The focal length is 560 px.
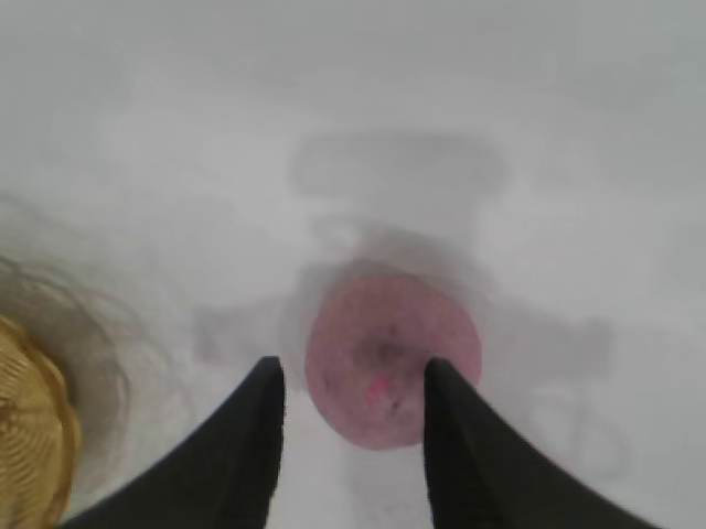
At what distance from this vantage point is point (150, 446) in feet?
0.831

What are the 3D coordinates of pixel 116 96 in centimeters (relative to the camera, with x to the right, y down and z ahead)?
(-10.7, -7.0, 25.4)

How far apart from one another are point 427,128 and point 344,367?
10.8 centimetres

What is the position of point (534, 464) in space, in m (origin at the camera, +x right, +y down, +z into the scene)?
(0.026, 0.031, 0.082)

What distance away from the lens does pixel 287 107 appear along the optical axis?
0.247 metres

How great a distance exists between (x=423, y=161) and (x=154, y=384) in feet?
0.503

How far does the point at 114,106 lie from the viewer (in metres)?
0.254

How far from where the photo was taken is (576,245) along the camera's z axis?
0.235 metres

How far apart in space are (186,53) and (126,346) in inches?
5.23

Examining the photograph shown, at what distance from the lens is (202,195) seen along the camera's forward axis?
25.0 cm

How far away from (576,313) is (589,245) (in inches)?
1.13

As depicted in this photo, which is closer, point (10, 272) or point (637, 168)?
point (637, 168)

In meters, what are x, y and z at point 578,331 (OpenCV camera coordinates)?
(0.092, 0.033, 0.236)

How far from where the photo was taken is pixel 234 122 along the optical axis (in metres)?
0.249

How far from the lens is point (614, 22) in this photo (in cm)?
23.4

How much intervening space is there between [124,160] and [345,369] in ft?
0.443

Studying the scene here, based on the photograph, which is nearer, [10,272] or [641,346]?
[641,346]

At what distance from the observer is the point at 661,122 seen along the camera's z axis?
23.2 centimetres

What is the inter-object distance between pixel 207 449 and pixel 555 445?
193mm

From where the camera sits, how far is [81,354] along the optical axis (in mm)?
256
